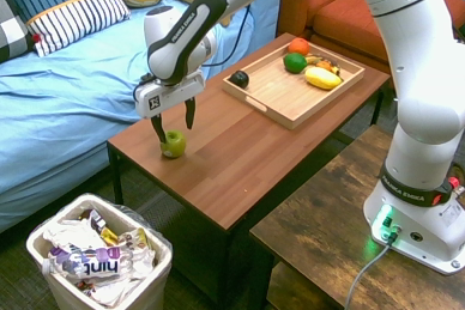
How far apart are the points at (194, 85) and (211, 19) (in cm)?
34.0
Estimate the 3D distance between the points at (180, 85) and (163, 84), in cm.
5.6
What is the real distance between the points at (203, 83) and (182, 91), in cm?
6.6
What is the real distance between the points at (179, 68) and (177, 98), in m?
0.22
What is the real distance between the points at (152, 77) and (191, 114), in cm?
17.1
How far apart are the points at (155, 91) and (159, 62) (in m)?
0.17
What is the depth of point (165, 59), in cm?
99.9
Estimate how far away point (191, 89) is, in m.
1.24
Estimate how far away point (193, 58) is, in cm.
103.0
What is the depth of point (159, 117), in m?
1.21
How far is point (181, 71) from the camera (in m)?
1.01
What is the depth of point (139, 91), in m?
1.15
